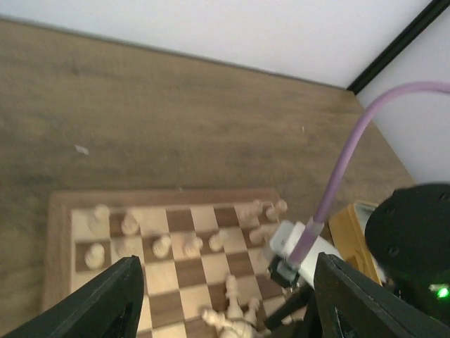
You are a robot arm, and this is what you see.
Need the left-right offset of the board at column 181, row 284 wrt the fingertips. 47 mm to the left
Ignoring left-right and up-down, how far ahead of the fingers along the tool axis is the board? 132 mm
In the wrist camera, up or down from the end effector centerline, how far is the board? 150 mm down
